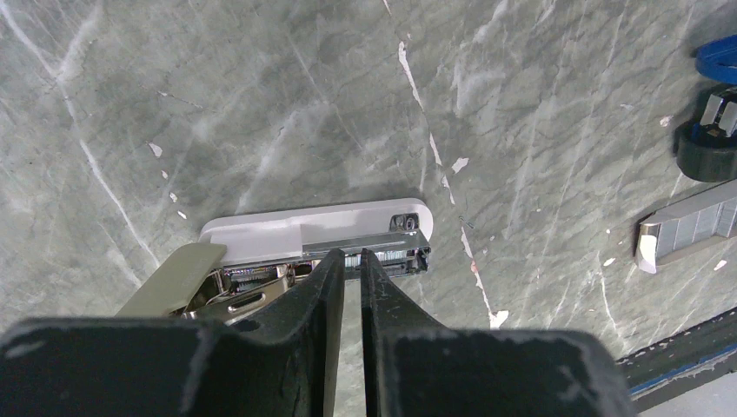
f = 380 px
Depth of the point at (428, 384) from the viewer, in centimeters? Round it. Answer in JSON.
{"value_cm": 3}
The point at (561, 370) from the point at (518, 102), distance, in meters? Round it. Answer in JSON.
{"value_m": 0.16}
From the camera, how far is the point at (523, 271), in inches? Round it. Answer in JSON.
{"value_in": 9}
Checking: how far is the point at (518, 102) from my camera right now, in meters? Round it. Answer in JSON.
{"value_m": 0.17}
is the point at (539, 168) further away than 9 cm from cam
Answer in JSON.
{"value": true}
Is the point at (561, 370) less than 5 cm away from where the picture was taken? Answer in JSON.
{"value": true}
